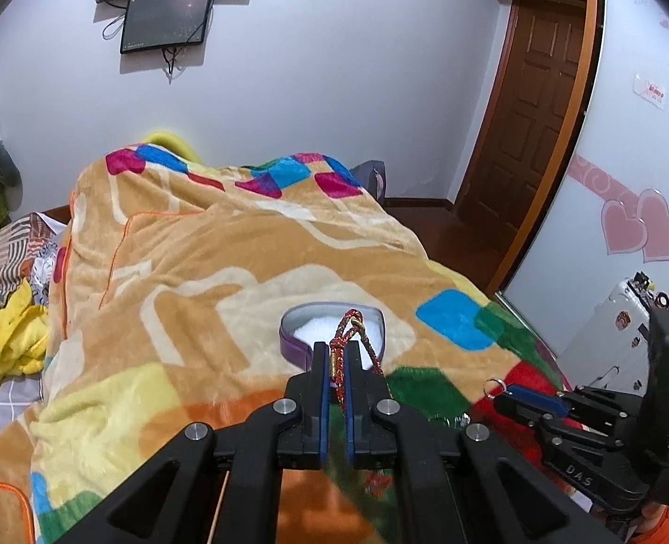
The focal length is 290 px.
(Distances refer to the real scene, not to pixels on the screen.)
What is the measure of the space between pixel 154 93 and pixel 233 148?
522mm

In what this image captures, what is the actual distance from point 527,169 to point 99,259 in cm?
209.0

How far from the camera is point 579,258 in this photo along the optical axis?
825mm

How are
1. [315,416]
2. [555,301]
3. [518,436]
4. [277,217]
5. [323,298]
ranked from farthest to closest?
1. [555,301]
2. [277,217]
3. [323,298]
4. [518,436]
5. [315,416]

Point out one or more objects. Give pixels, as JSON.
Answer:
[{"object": "bracelet", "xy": [348, 333]}]

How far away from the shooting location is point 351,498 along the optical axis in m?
0.150

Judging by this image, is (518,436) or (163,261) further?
(163,261)

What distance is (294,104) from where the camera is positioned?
1286 millimetres

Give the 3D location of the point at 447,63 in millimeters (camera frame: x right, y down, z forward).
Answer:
(727, -1368, 1400)

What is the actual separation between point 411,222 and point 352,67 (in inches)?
42.68

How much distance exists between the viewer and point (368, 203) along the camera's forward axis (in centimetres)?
74.1

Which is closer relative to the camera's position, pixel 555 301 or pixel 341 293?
pixel 341 293

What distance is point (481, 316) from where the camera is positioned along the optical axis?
1.114ft

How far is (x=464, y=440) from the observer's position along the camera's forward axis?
6.0 centimetres

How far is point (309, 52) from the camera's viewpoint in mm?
1123

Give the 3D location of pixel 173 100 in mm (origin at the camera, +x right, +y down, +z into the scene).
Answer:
(-753, -803, 1008)

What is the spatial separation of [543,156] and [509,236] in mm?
616

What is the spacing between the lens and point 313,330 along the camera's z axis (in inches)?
10.67
